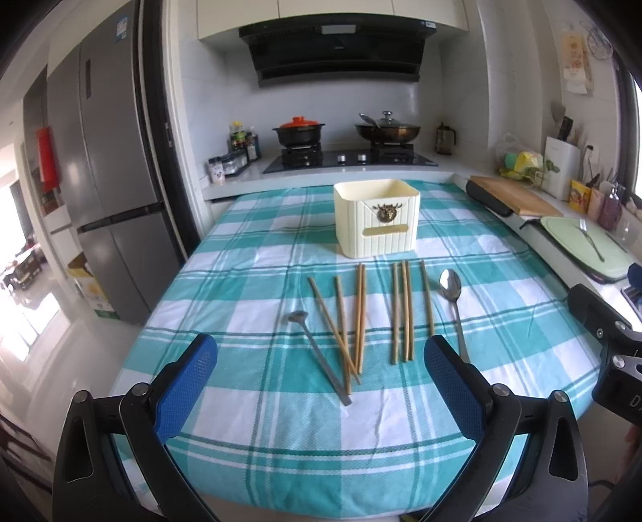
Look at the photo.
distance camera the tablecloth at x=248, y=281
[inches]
18.2 in
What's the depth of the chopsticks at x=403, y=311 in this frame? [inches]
14.4 in
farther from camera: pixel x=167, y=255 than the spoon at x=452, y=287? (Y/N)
Y
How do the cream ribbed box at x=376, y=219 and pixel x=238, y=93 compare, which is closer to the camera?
The cream ribbed box at x=376, y=219
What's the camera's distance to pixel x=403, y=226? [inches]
18.3 in
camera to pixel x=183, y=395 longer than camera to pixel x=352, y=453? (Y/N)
N
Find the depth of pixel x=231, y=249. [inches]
22.6 in
